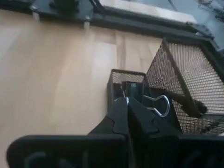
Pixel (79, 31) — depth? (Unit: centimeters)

32.7

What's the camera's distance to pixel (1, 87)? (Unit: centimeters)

20.3

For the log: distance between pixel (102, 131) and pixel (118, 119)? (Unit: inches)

0.5

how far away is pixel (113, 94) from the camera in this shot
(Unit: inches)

8.1

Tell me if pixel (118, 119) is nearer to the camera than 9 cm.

Yes.

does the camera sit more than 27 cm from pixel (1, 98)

No.

